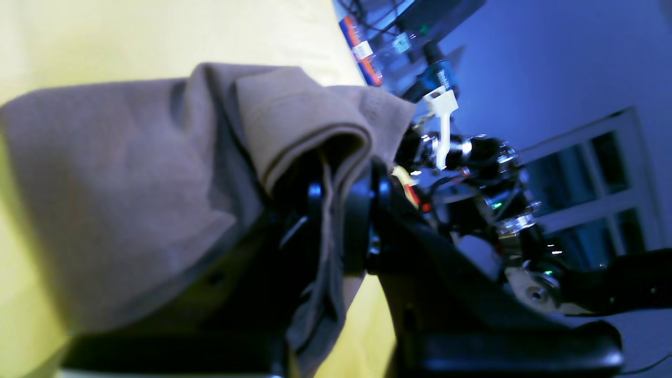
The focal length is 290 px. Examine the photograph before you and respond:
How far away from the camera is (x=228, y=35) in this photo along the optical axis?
0.719 ft

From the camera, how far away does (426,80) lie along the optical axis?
832 millimetres

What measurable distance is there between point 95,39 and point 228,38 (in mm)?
111

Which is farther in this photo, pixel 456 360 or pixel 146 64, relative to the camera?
pixel 146 64

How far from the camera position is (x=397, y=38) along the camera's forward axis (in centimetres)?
95.3

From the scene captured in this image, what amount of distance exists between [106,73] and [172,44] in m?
0.05

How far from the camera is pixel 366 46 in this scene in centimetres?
78.9

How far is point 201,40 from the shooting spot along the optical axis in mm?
186

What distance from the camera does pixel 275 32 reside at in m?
0.30

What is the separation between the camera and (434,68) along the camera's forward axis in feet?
2.63

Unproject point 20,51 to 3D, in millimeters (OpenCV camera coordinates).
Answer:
(-111, -48, 95)

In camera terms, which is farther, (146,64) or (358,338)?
(358,338)

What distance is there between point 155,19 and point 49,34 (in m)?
0.06

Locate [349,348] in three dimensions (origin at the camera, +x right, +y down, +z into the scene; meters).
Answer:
(0.006, 0.111, 0.202)

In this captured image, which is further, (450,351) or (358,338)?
(358,338)

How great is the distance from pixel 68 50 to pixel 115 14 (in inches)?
1.52

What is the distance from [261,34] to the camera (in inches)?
10.66
